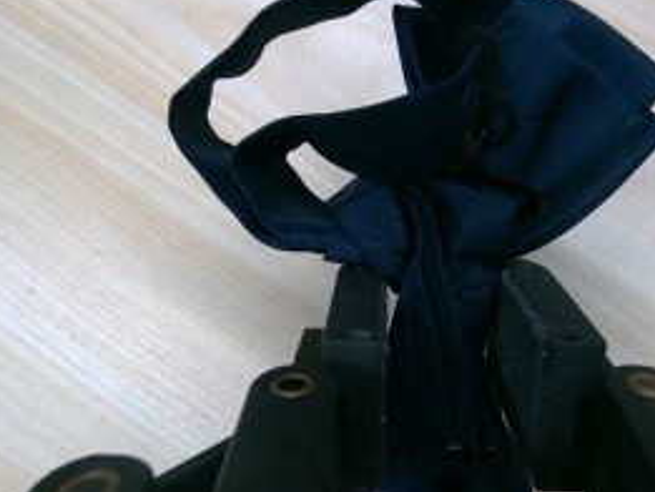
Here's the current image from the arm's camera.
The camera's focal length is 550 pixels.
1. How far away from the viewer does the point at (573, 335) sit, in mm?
Roughly 72 mm
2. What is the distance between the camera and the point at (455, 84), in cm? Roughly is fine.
Roughly 9 cm
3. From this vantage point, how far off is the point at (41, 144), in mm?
Roughly 171 mm
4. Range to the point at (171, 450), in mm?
Roughly 152 mm
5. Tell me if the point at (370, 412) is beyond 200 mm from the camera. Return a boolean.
False
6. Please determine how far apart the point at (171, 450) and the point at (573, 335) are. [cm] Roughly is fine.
Roughly 12 cm
